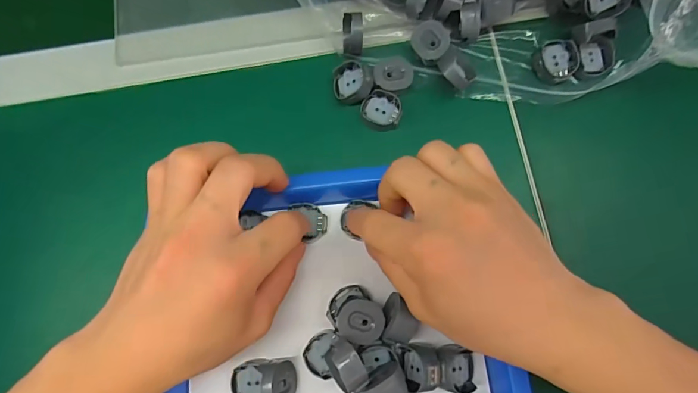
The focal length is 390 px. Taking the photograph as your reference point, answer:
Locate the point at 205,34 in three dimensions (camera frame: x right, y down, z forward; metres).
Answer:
(-0.108, -0.122, 0.295)

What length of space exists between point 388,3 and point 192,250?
22.6 centimetres

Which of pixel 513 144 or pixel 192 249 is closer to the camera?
pixel 192 249

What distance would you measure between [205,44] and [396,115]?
15.4 centimetres

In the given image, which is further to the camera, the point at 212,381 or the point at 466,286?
the point at 212,381

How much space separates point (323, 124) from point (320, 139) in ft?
0.034

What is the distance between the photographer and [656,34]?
0.822 feet

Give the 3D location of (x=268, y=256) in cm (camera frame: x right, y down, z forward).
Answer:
(-3.9, 2.9, 19.1)

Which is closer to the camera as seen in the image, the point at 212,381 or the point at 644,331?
the point at 644,331

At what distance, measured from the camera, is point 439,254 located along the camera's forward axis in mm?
178

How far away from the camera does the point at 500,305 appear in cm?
17.5

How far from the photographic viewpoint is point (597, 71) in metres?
0.278

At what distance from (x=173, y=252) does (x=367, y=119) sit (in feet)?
0.522

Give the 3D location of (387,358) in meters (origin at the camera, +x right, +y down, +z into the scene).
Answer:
(0.023, 0.097, 0.235)

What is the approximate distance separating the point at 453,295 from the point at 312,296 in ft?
0.356

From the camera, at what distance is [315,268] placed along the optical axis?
0.261 meters

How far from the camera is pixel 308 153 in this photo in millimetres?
282

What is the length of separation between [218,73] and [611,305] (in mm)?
287

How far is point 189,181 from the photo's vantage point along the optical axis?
0.187m

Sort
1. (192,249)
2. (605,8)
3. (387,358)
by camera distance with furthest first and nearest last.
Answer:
(605,8)
(387,358)
(192,249)

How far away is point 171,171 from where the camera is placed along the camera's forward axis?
0.618 ft

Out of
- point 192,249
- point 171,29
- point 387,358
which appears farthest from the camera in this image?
point 171,29

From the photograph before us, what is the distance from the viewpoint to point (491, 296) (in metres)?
0.175
